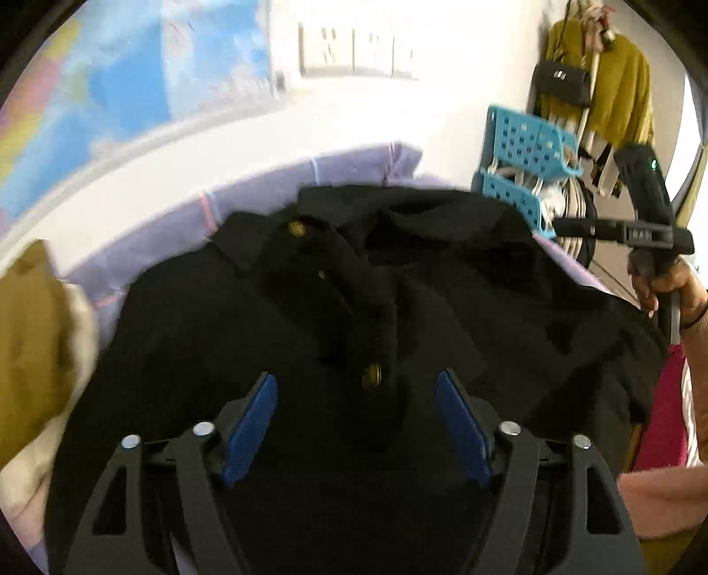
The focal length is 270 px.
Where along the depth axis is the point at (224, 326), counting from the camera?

0.200 meters

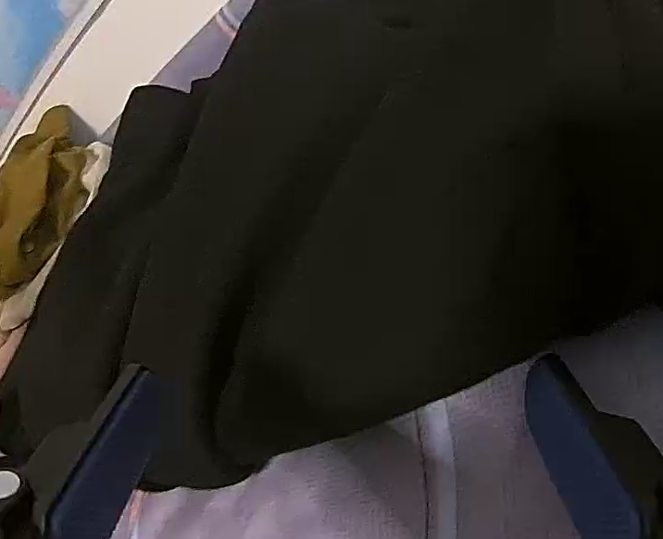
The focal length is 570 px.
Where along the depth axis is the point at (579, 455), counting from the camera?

0.088 meters

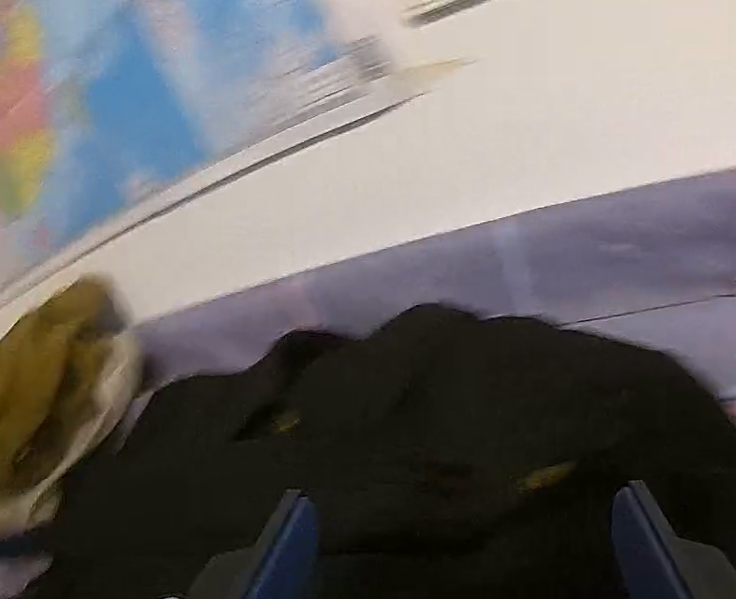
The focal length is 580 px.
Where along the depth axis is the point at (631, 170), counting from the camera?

0.308 meters

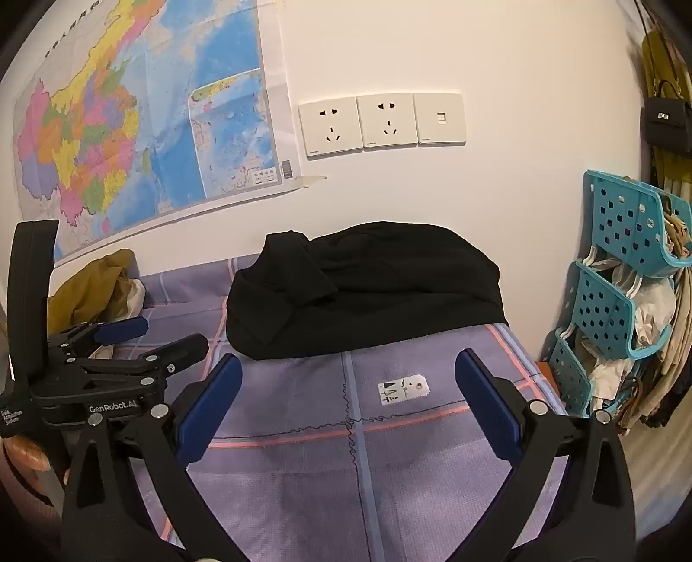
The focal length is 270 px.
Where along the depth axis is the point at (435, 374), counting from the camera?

0.227 meters

